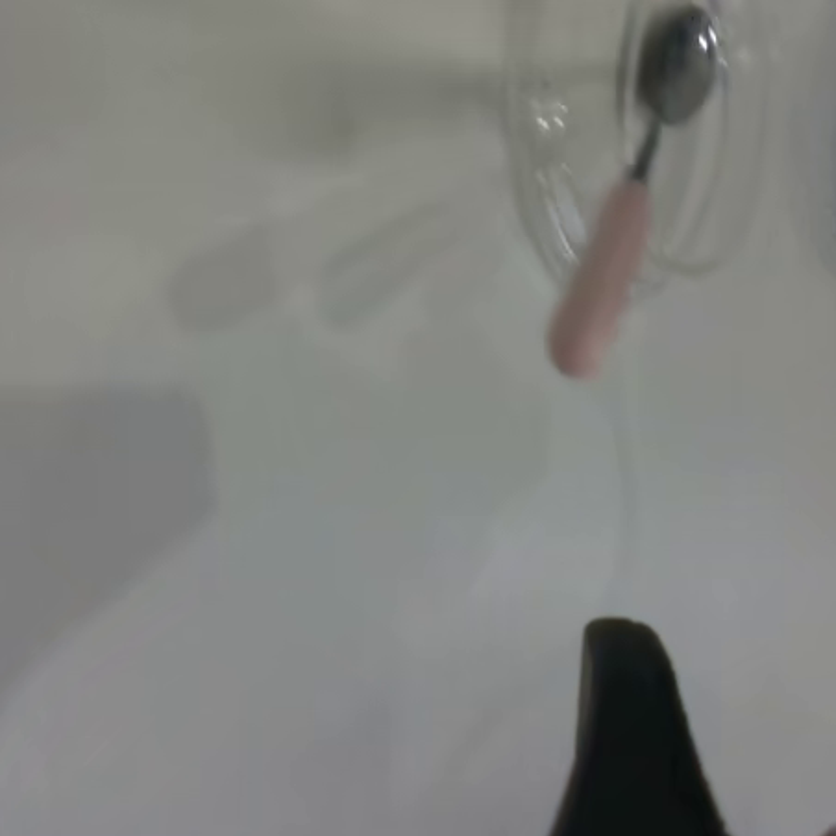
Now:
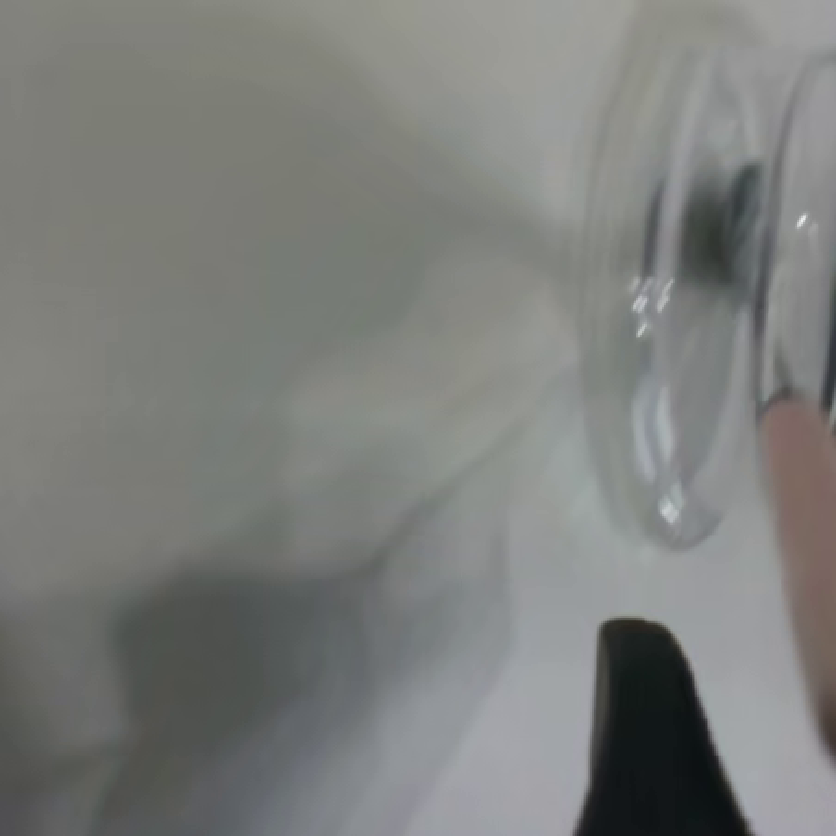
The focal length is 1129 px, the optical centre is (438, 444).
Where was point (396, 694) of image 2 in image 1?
[364, 388]
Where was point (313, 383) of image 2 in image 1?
[288, 186]
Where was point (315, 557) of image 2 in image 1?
[295, 292]
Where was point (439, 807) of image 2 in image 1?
[404, 469]
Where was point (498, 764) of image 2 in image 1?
[457, 455]
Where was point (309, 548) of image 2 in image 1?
[291, 286]
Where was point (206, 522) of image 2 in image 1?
[219, 261]
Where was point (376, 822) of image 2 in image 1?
[352, 464]
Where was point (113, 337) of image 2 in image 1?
[156, 154]
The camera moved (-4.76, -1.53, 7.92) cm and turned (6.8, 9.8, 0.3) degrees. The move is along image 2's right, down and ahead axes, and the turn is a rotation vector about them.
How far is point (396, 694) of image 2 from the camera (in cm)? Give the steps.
Match in image 1: (364, 388)
Lens distortion: small
Corrected for the turn = (364, 388) rotated by (-6.8, -9.8, -0.3) degrees = (166, 524)
Disparity in x = 166 − 396 = -230 px
Pixels from centre = 166 − 438 = -272 px
Depth = (focal length × move right − pixels from centre × move ahead) / disparity = (1129 × (-4.76) − (-272) × 7.92) / (-230) = (-5374.04 − (-2154.24)) / (-230) = -3219.8 / (-230) = 14.0 cm
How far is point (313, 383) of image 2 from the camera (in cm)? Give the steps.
Match in image 1: (288, 186)
Lens distortion: small
Corrected for the turn = (288, 186) rotated by (-6.8, -9.8, -0.3) degrees = (89, 318)
Disparity in x = 89 − 313 = -224 px
Pixels from centre = 89 − 438 = -349 px
Depth = (focal length × move right − pixels from centre × move ahead) / disparity = (1129 × (-4.76) − (-349) × 7.92) / (-224) = (-5374.04 − (-2764.08)) / (-224) = -2609.96 / (-224) = 11.7 cm
